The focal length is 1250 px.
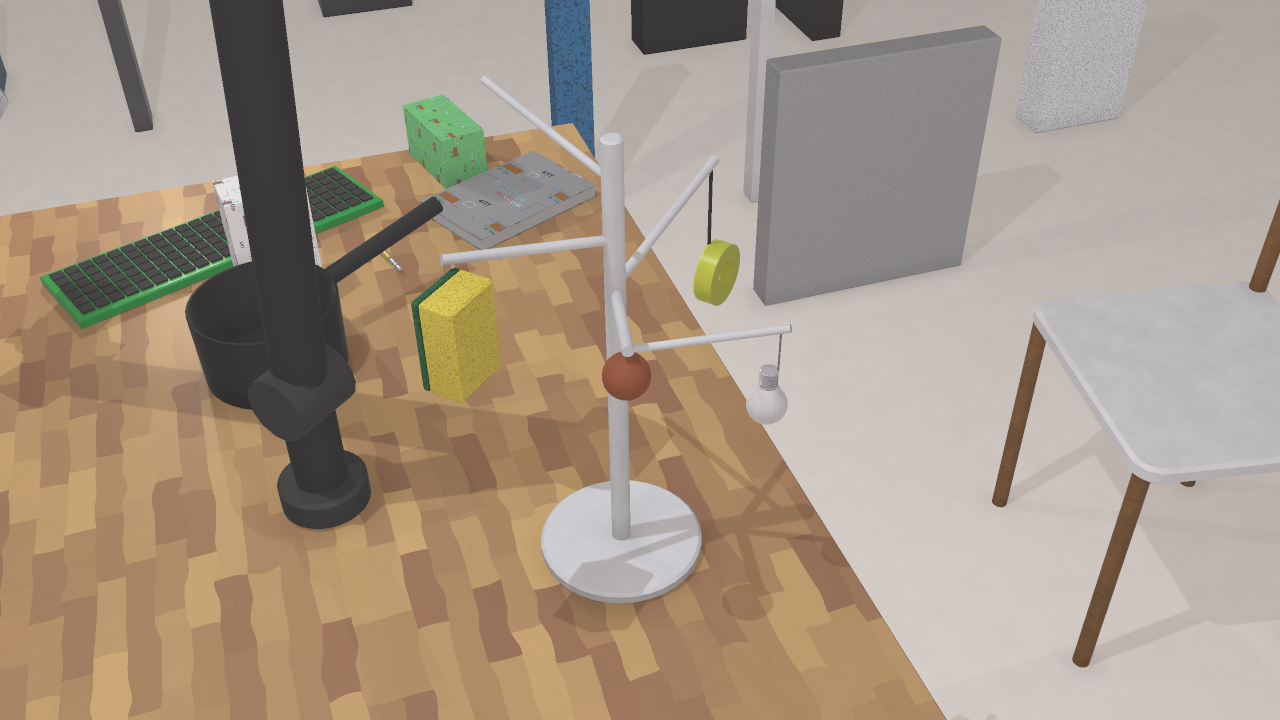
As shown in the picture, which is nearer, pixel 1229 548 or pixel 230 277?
pixel 230 277

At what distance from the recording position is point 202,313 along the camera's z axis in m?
1.46

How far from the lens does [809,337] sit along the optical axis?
9.210ft

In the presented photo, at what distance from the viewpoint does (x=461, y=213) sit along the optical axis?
67.39 inches

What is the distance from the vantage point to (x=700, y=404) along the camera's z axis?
1.42 m

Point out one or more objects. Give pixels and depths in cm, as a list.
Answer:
- book [510,199]: 174.0 cm
- sponge [456,334]: 94.1 cm

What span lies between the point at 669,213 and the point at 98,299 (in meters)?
0.84

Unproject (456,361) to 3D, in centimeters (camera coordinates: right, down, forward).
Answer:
(-14.0, 0.1, 95.4)

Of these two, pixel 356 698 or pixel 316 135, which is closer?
pixel 356 698

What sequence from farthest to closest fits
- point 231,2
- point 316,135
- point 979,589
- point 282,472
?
1. point 316,135
2. point 979,589
3. point 282,472
4. point 231,2

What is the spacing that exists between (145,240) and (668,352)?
731 millimetres

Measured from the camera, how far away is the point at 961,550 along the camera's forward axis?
7.533ft

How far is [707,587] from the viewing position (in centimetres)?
120.6

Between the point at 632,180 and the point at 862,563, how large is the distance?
56.93 inches

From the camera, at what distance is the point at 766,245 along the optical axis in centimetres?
280.9

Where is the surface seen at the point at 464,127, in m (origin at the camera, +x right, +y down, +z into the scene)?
(-0.249, -0.330, 1.776)

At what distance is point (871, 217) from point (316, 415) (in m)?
1.89

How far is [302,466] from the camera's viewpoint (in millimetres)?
1240
